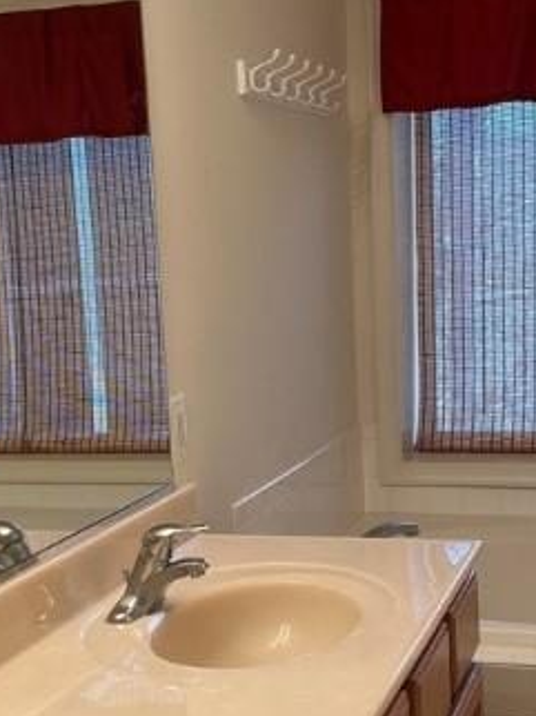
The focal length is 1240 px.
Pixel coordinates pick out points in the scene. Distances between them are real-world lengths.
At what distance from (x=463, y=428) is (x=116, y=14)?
76.1 inches

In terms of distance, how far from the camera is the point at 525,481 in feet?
11.9

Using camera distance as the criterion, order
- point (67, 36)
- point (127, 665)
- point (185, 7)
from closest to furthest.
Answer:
point (127, 665) < point (67, 36) < point (185, 7)

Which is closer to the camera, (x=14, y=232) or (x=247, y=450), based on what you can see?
(x=14, y=232)

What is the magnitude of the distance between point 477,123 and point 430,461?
99cm

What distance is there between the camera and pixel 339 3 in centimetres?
355

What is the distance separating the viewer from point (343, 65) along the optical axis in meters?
3.57

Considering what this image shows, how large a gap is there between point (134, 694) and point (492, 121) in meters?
2.47

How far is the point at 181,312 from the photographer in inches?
93.0

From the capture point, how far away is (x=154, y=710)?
4.71 feet

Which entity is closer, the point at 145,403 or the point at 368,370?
the point at 145,403

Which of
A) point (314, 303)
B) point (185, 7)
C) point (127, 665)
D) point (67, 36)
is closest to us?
point (127, 665)

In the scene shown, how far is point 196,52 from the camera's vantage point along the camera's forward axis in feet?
8.12

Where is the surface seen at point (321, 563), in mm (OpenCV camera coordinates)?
(87, 336, 2004)

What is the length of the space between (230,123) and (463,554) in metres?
1.10

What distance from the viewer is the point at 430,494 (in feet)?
12.2

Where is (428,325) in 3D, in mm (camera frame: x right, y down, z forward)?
(475, -93, 3696)

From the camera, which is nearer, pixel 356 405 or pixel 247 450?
pixel 247 450

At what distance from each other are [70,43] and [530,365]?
2.00 m

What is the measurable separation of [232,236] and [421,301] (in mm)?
1177

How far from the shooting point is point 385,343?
12.2ft

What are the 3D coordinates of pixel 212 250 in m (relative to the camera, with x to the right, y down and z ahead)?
(-0.11, -0.22, 2.53)

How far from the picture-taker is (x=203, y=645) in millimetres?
1906
